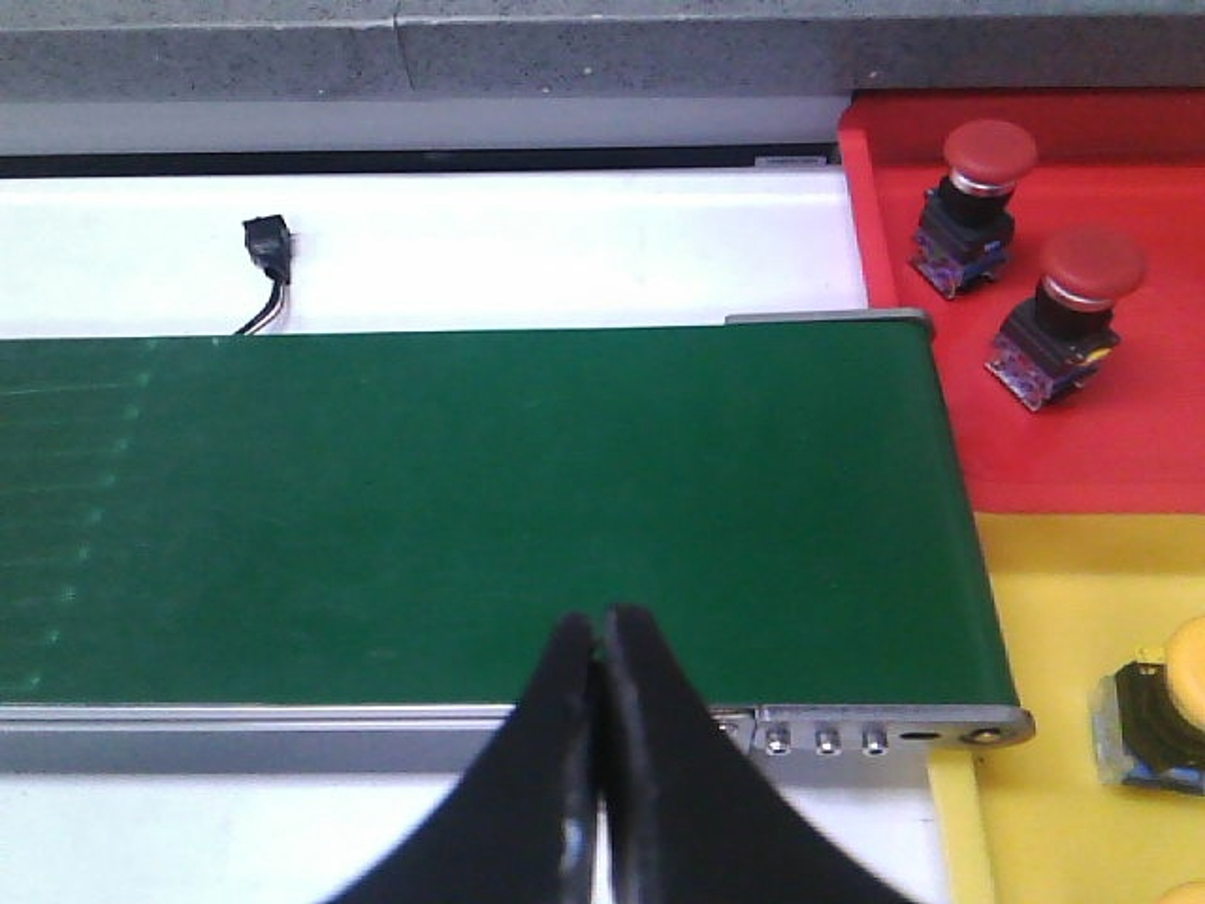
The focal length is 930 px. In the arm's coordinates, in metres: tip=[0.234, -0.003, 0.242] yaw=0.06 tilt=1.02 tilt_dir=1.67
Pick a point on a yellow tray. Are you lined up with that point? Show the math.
Yellow tray: pixel (1094, 588)
Where the gripper would land if it went straight down: below the picture
Offset right in the picture ≈ 0.170 m
Offset up in the picture ≈ 0.123 m
Picture right, in the arm's axes = (cos(yaw), sin(yaw)) = (cos(0.06), sin(0.06)) = (0.998, 0.060)
Picture up, in the arm's axes = (-sin(yaw), cos(yaw)) = (-0.060, 0.998)
Move = offset right × picture right + offset up × picture up = 0.170 × (0.998, 0.060) + 0.123 × (-0.060, 0.998) = (0.162, 0.133) m
Goal = tip + move = (0.234, -0.003) + (0.162, 0.133) = (0.396, 0.130) m
Distance to move = √(0.162² + 0.133²) = 0.210 m
Lined up (within 0.02 m)? 0.210 ≥ 0.02, so no
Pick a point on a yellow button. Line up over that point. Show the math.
Yellow button: pixel (1187, 648)
Where the gripper would land if it went straight down: below the picture
Offset right in the picture ≈ 0.155 m
Offset up in the picture ≈ 0.067 m
Picture right, in the arm's axes = (cos(yaw), sin(yaw)) = (cos(0.06), sin(0.06)) = (0.998, 0.060)
Picture up, in the arm's axes = (-sin(yaw), cos(yaw)) = (-0.060, 0.998)
Move = offset right × picture right + offset up × picture up = 0.155 × (0.998, 0.060) + 0.067 × (-0.060, 0.998) = (0.151, 0.076) m
Goal = tip + move = (0.234, -0.003) + (0.151, 0.076) = (0.385, 0.073) m
Distance to move = √(0.151² + 0.076²) = 0.169 m
Lined up to begin with (within 0.02 m)? 0.169 ≥ 0.02, so no
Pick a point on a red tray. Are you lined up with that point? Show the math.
Red tray: pixel (1119, 447)
Where the gripper would land if it went straight down: below the picture
Offset right in the picture ≈ 0.200 m
Offset up in the picture ≈ 0.186 m
Picture right, in the arm's axes = (cos(yaw), sin(yaw)) = (cos(0.06), sin(0.06)) = (0.998, 0.060)
Picture up, in the arm's axes = (-sin(yaw), cos(yaw)) = (-0.060, 0.998)
Move = offset right × picture right + offset up × picture up = 0.200 × (0.998, 0.060) + 0.186 × (-0.060, 0.998) = (0.188, 0.198) m
Goal = tip + move = (0.234, -0.003) + (0.188, 0.198) = (0.422, 0.195) m
Distance to move = √(0.188² + 0.198²) = 0.273 m
Lined up (within 0.02 m)? 0.273 ≥ 0.02, so no
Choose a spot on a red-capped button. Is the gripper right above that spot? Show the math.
Red-capped button: pixel (993, 151)
Where the gripper would land if it went straight down: below the picture
Offset right in the picture ≈ 0.156 m
Offset up in the picture ≈ 0.287 m
Picture right, in the arm's axes = (cos(yaw), sin(yaw)) = (cos(0.06), sin(0.06)) = (0.998, 0.060)
Picture up, in the arm's axes = (-sin(yaw), cos(yaw)) = (-0.060, 0.998)
Move = offset right × picture right + offset up × picture up = 0.156 × (0.998, 0.060) + 0.287 × (-0.060, 0.998) = (0.138, 0.296) m
Goal = tip + move = (0.234, -0.003) + (0.138, 0.296) = (0.372, 0.293) m
Distance to move = √(0.138² + 0.296²) = 0.327 m
Lined up (within 0.02 m)? 0.327 ≥ 0.02, so no
